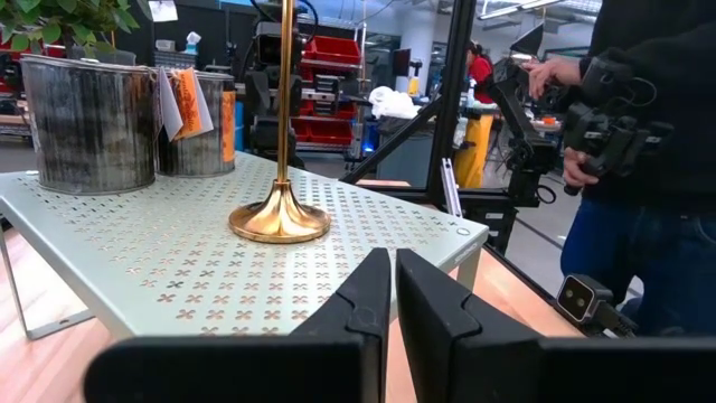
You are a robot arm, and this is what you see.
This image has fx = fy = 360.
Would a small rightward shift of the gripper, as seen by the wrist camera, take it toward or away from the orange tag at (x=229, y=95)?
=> away from
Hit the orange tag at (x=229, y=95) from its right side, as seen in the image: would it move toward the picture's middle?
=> no
